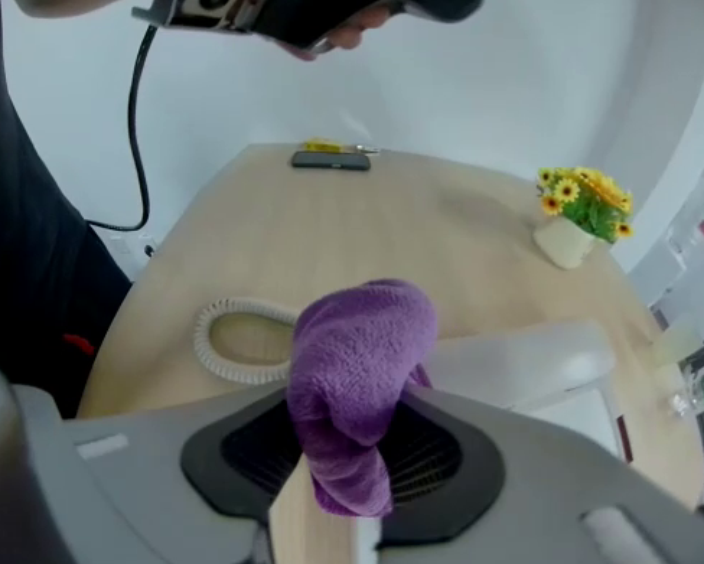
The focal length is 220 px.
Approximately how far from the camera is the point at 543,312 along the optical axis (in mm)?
233

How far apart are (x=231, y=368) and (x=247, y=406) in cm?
9.6

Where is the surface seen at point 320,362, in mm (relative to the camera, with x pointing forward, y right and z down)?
(80, -12, 31)

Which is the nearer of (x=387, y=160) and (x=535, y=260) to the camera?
(x=535, y=260)

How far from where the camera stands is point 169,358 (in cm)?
15.1

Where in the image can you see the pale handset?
[518,361]

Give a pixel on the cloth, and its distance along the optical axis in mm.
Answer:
(352,377), 79 mm

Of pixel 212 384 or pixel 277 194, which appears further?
pixel 277 194

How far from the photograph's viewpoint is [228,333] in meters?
0.175

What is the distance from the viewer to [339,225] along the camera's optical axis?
294 millimetres

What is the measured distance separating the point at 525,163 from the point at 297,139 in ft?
2.454

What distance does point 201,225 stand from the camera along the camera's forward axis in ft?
0.874

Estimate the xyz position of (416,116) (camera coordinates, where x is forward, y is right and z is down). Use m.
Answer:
(0.489, 0.175, -0.446)

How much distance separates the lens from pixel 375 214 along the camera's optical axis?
0.324m

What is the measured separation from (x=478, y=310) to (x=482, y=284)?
0.045 meters

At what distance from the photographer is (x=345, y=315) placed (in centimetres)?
9.6

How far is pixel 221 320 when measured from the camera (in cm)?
18.2

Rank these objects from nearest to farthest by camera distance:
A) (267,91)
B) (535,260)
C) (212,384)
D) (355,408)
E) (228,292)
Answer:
(355,408)
(212,384)
(228,292)
(535,260)
(267,91)

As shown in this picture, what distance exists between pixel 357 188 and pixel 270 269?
0.765 feet
